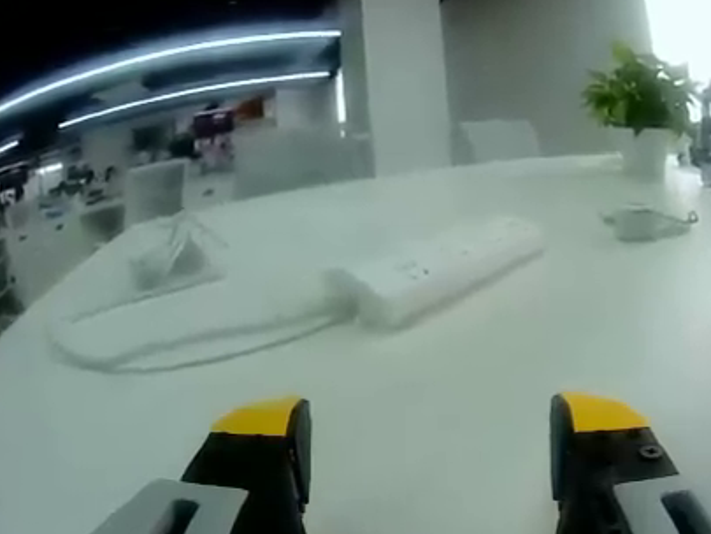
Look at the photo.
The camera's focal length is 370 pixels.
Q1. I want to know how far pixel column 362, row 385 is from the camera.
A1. 7 inches

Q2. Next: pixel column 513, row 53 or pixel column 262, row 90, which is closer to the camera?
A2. Pixel column 513, row 53

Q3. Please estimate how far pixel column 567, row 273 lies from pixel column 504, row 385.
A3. 6 inches

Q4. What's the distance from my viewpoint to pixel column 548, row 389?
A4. 5 inches

